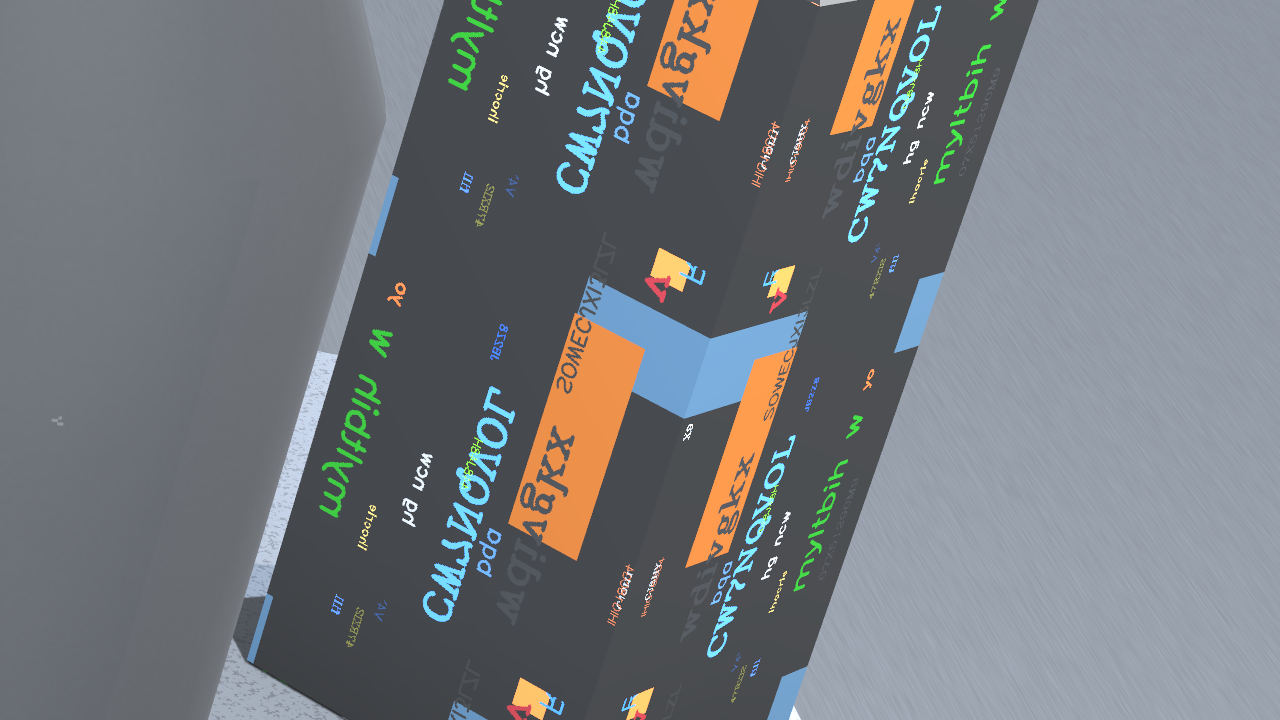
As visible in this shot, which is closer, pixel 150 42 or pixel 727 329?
pixel 150 42

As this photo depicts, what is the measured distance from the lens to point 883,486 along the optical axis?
341.6 cm

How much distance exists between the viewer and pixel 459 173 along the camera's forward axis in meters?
0.840

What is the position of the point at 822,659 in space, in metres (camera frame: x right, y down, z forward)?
(0.125, 0.205, 3.075)

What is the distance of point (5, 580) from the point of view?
438 mm

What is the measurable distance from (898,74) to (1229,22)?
14.209 feet

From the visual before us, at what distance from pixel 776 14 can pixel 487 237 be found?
0.076m

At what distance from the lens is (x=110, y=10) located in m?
0.423

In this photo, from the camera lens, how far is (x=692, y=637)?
86.9cm

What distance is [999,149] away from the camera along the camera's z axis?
14.284 ft

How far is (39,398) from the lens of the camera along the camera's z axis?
430 millimetres

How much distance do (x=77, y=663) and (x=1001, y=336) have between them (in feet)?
11.166

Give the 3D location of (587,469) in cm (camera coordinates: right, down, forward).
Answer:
(-1.0, 2.0, 83.5)

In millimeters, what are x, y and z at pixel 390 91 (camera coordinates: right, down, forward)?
(-219, -236, 3950)

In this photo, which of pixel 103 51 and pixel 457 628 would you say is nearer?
pixel 103 51

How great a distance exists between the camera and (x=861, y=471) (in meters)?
0.904

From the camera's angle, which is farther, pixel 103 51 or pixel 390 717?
pixel 390 717

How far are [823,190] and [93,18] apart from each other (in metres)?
0.416

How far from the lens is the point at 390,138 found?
12.566ft

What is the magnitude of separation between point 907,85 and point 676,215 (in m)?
0.055
